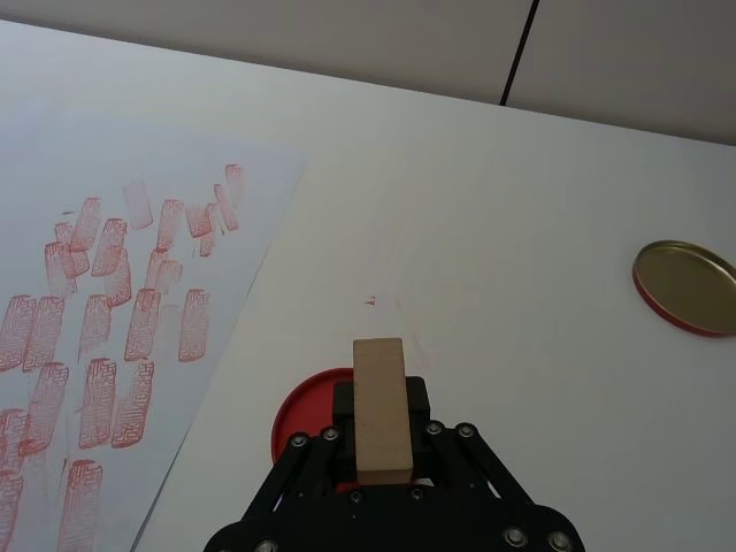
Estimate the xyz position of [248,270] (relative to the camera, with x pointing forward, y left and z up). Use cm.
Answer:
(26.0, 6.6, 0.3)

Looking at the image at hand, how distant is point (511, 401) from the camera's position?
0.225 meters

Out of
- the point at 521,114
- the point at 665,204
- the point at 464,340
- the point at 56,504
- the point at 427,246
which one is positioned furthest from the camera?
the point at 521,114

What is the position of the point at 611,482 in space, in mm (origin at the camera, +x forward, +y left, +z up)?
(204, -112, -94)

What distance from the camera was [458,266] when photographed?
0.891 ft

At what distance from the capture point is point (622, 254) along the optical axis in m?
0.285

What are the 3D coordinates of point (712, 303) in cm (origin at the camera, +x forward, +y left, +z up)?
(26.5, -20.6, -1.6)

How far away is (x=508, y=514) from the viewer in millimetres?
102

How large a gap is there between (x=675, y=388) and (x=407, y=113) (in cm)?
25.3

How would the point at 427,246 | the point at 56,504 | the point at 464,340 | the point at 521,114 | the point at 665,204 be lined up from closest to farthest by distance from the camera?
the point at 56,504, the point at 464,340, the point at 427,246, the point at 665,204, the point at 521,114

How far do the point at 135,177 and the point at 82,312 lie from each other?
10.2cm

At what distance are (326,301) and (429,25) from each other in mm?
222

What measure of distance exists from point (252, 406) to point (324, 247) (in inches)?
4.05

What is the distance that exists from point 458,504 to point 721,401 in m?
0.204

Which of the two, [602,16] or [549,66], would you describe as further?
[549,66]

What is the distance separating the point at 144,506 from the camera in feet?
0.608

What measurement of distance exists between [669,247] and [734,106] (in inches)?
5.44

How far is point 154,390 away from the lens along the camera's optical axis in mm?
214

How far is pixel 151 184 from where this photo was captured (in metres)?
0.293

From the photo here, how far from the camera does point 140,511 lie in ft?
0.604

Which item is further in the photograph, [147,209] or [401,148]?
[401,148]

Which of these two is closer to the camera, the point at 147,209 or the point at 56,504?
the point at 56,504

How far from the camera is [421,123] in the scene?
0.343 m
